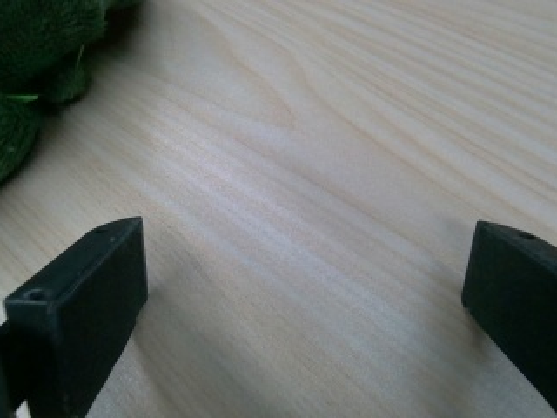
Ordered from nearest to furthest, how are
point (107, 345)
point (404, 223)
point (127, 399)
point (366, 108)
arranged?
point (107, 345) < point (127, 399) < point (404, 223) < point (366, 108)

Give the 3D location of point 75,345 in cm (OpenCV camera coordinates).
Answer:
(-3.3, 2.2, 6.0)

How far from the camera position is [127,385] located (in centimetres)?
9.2

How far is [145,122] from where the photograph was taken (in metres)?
0.131

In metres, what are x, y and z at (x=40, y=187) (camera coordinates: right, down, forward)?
(-0.076, -0.007, 0.118)

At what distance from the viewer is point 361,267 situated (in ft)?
0.352

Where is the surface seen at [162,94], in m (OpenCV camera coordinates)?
(-0.043, -0.042, 0.137)

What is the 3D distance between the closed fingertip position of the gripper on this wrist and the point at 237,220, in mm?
19

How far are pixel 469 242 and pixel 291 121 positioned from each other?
0.225ft

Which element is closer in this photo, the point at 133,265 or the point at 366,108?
the point at 133,265

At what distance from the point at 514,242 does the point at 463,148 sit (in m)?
0.061

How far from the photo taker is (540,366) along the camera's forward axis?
68 millimetres

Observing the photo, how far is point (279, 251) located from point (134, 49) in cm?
10.3

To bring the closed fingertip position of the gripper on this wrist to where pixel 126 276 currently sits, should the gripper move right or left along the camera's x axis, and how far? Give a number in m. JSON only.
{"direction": "left", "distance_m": 0.037}

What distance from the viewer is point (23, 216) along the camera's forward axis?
11.3 cm

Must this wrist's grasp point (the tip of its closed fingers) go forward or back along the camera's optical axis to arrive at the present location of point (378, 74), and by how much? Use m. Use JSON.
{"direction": "forward", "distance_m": 0.031}

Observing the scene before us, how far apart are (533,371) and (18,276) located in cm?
12.6

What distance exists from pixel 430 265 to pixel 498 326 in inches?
1.21

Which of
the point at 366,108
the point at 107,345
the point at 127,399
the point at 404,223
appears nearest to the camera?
the point at 107,345

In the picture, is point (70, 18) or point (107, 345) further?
point (70, 18)

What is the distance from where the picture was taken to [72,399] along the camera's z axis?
5.9cm

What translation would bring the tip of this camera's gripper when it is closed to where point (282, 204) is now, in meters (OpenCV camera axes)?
(-0.004, -0.010, 0.004)

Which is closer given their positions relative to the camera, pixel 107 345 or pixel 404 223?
pixel 107 345

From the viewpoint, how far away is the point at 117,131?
5.09 inches

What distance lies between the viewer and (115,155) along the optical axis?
0.408 ft

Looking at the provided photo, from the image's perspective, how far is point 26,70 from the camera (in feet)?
0.383

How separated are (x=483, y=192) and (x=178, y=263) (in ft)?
0.313
